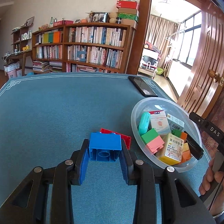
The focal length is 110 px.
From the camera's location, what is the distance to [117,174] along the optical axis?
0.165m

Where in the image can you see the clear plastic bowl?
(134,118)

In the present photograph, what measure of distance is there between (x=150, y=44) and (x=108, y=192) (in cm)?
503.5

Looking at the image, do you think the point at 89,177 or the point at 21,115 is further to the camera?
the point at 21,115

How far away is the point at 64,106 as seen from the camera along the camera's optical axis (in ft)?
0.881

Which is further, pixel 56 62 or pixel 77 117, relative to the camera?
pixel 56 62

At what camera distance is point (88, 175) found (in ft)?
0.502

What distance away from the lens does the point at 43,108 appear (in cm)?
24.6

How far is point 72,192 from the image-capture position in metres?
0.123

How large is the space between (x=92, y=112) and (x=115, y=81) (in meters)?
0.231

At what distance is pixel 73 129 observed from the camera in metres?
0.221

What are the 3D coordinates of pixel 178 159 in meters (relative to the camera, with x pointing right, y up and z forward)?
(0.128, -0.087, 0.157)

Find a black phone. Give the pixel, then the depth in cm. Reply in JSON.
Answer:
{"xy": [142, 86], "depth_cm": 44.1}

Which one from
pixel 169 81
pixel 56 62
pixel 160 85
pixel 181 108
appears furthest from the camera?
pixel 169 81

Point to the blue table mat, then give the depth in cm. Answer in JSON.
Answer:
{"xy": [52, 112], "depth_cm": 24.4}

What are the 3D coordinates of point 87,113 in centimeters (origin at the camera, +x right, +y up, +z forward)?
(-6.3, -0.5, 26.4)

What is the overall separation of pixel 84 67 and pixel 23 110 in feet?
3.733

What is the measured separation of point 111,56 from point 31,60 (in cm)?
151.5

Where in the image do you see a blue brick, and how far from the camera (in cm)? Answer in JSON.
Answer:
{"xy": [104, 144], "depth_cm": 9.9}

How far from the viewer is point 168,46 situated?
333.0cm

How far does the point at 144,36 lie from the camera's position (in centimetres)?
94.1

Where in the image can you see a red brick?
(125,138)
